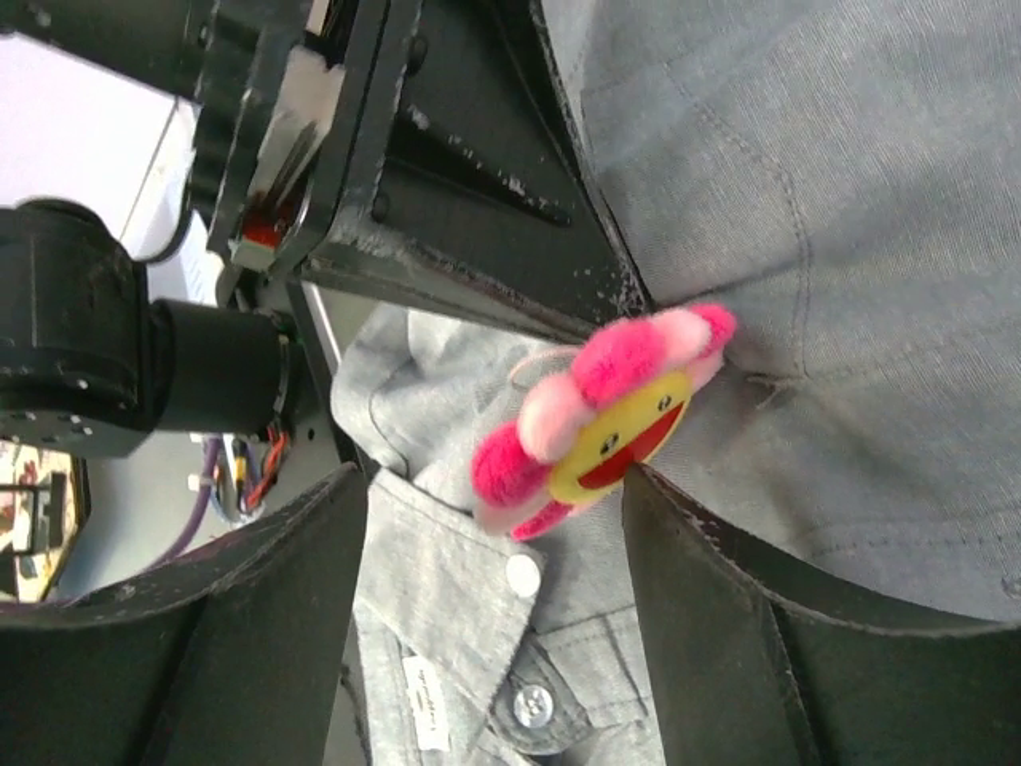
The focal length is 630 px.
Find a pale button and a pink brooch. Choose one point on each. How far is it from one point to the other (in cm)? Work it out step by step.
Pale button: pixel (522, 570), depth: about 19.0 cm
Pink brooch: pixel (594, 418), depth: about 13.0 cm
Offset in the image plane: about 5.1 cm
Depth offset = 19.0 - 13.0 = 6.0 cm
Straight-line distance = sqrt(offset in the image plane^2 + depth offset^2) = sqrt(5.1^2 + 6.0^2) = 7.9 cm
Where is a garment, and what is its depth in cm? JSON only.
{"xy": [803, 160], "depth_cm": 14.3}
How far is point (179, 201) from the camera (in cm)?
47.8
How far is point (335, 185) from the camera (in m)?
0.10
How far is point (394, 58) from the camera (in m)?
0.10
